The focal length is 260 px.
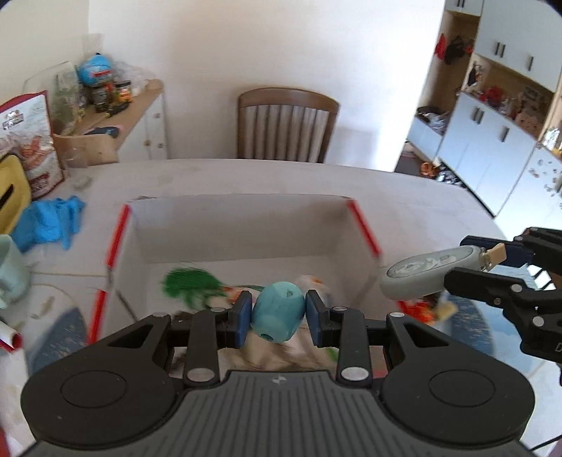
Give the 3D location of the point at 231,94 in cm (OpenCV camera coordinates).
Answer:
(-21.1, -61.9, 104.9)

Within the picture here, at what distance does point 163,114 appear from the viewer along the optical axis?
100.4 centimetres

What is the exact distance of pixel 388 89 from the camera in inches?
44.46

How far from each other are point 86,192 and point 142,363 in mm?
537

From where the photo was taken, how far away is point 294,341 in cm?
25.0

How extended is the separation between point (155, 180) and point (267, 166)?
242 mm

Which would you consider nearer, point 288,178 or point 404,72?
point 288,178

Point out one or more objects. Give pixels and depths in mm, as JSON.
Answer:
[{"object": "wooden chair", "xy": [286, 123], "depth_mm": 1142}, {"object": "pale table", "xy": [422, 197], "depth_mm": 579}, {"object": "turquoise egg-shaped toy", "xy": [278, 311], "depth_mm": 129}, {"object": "green tuft", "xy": [190, 283], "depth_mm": 327}]

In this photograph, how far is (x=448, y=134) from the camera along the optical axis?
2203mm

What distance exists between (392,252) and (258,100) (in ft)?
2.841

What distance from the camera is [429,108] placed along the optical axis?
8.502 feet

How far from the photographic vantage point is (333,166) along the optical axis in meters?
0.608

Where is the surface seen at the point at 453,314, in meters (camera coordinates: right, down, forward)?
(0.288, 0.134, 0.345)

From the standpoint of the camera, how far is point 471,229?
20.68 inches

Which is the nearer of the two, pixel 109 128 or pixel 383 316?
pixel 383 316

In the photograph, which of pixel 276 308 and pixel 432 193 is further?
pixel 432 193

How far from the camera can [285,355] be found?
0.238m

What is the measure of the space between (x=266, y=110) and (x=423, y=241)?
89.6cm
